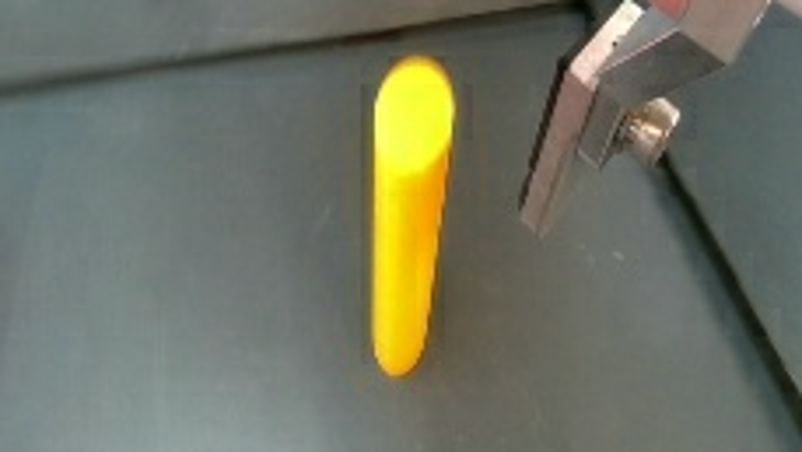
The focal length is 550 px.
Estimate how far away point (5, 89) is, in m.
0.301
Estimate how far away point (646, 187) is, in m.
0.275
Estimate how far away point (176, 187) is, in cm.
27.4
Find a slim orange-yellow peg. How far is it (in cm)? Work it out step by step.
Location: (415, 103)
Endpoints: (376, 214), (439, 216)
Size in pixels = √((439 - 376)² + (216 - 214)²) = 63 px
True size ≈ 1.9 cm
Distance = focal length × true size / size in pixels = 550 × 1.9 / 63 = 16.6 cm
